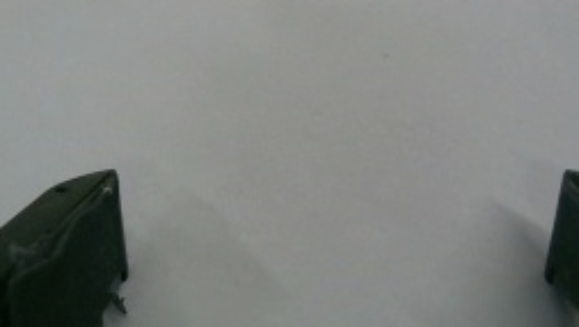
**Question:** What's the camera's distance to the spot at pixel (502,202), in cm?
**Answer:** 11.0 centimeters

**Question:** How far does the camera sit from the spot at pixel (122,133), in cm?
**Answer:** 11.8 centimeters

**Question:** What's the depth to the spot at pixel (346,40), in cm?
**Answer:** 13.1 centimeters

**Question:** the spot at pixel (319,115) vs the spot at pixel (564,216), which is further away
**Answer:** the spot at pixel (319,115)

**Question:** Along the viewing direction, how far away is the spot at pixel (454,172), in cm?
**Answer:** 11.4 centimeters

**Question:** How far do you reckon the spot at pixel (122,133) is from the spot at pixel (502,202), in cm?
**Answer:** 8.9 centimeters

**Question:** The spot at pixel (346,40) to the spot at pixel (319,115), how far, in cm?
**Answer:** 2.5 centimeters

